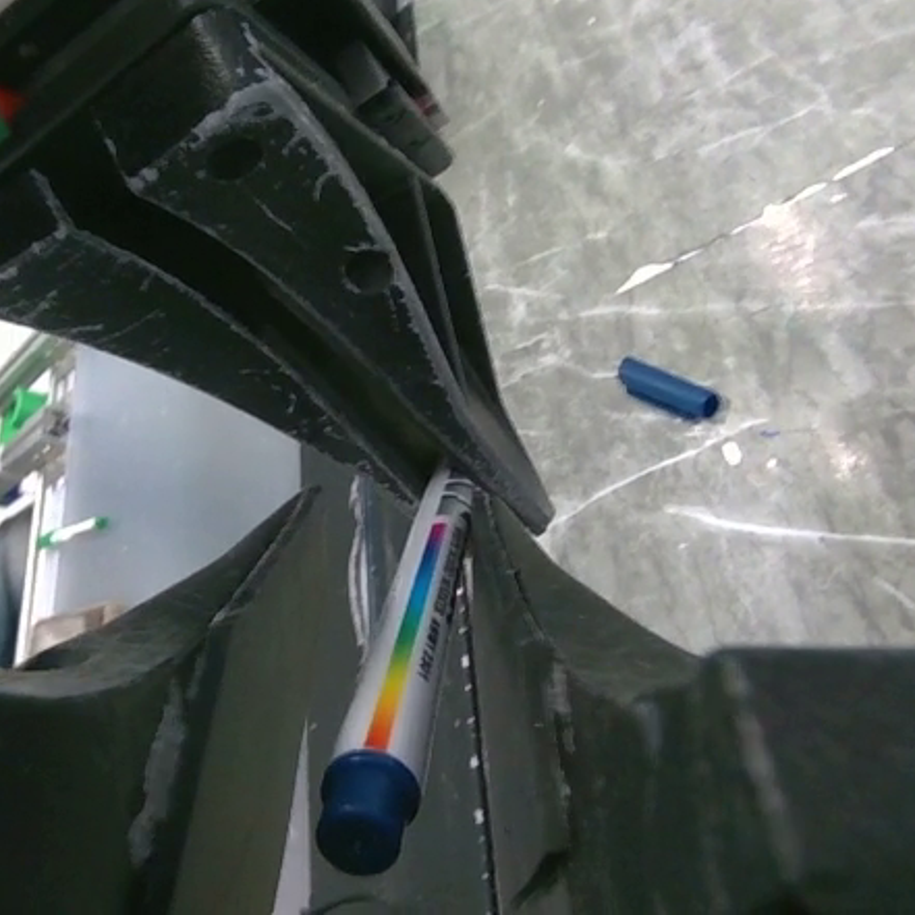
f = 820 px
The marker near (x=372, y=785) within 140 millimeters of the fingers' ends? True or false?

True.

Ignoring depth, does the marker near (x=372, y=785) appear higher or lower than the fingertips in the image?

Lower.

